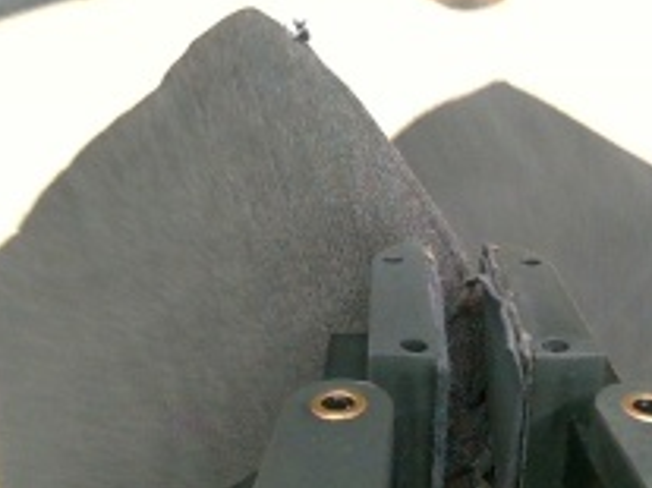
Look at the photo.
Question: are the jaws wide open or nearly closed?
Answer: The jaws are nearly closed, with only a narrow gap between them.

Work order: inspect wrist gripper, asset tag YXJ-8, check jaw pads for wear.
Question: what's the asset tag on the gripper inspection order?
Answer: The asset tag is YXJ-8.

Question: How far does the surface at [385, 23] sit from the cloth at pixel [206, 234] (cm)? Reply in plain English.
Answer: Around 20.2 centimetres, point to point.

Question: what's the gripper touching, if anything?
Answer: grey fabric

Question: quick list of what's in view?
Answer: grey fabric, dark gripper jaws, pale surface

